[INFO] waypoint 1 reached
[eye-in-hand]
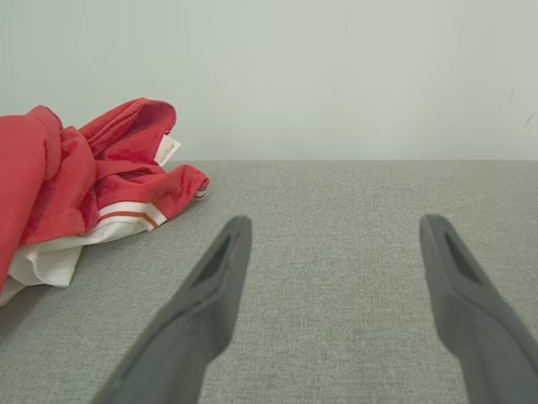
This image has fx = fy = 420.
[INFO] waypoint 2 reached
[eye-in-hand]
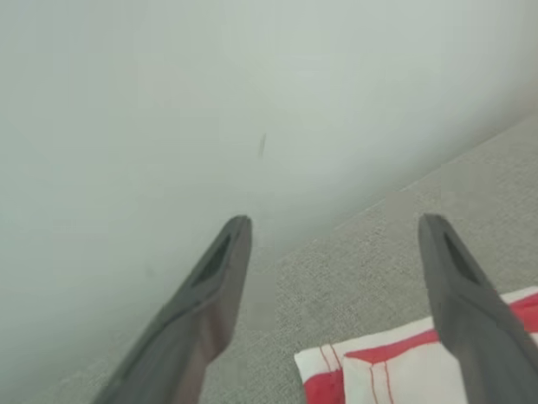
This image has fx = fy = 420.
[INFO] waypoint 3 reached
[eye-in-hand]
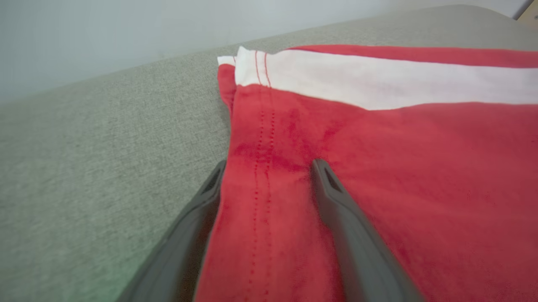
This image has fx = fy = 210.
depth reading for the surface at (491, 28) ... 193 mm
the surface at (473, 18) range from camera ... 206 mm
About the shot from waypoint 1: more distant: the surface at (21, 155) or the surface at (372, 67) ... the surface at (372, 67)
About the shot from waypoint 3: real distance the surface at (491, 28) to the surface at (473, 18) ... 25 mm
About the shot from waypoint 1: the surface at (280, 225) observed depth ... 351 mm
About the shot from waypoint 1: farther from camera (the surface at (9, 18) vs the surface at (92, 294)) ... the surface at (9, 18)
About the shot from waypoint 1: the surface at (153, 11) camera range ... 610 mm
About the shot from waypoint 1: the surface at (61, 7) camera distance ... 629 mm
